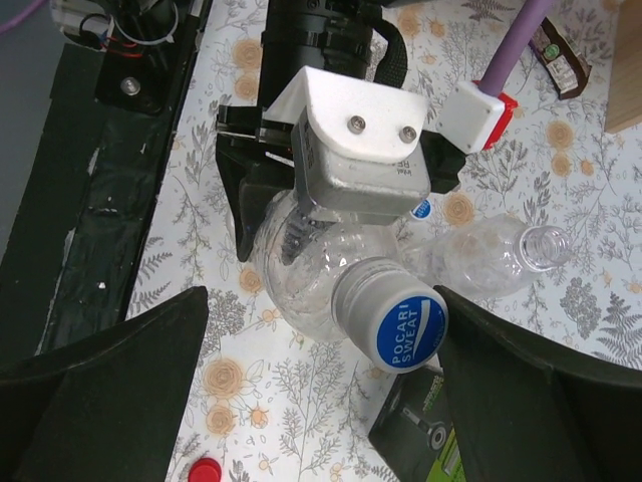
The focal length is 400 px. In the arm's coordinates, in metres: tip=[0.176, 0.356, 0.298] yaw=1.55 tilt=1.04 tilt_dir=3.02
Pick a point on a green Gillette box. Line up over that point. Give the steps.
Green Gillette box: at (411, 434)
Where the gripper would land: (317, 296)
Gap right in the picture ≈ 0.118 m
Gap up in the picture ≈ -0.115 m
Picture right, in the arm's axes = (cos(yaw), sin(yaw)) = (cos(1.55), sin(1.55)) = (0.021, 1.000)
Picture up, in the arm's axes = (-sin(yaw), cos(yaw)) = (-1.000, 0.021)
Move = gap right × picture right + gap up × picture up = 0.118 × (0.021, 1.000) + (-0.115) × (-1.000, 0.021) = (0.117, 0.116) m
Goal = tip + move = (0.176, 0.356) + (0.117, 0.116) = (0.293, 0.472) m
Length of the move = √(0.117² + 0.116²) = 0.165 m
Lined up to begin with (within 0.02 m)? 0.165 ≥ 0.02, so no
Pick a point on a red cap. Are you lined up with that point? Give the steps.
Red cap: at (211, 466)
Where the gripper would land: (317, 296)
Gap right in the picture ≈ -0.059 m
Gap up in the picture ≈ -0.159 m
Picture right, in the arm's axes = (cos(yaw), sin(yaw)) = (cos(1.55), sin(1.55)) = (0.021, 1.000)
Picture up, in the arm's axes = (-sin(yaw), cos(yaw)) = (-1.000, 0.021)
Move = gap right × picture right + gap up × picture up = -0.059 × (0.021, 1.000) + (-0.159) × (-1.000, 0.021) = (0.158, -0.062) m
Goal = tip + move = (0.176, 0.356) + (0.158, -0.062) = (0.334, 0.294) m
Length of the move = √(0.158² + (-0.062)²) = 0.170 m
Lined up (within 0.02 m)? 0.170 ≥ 0.02, so no
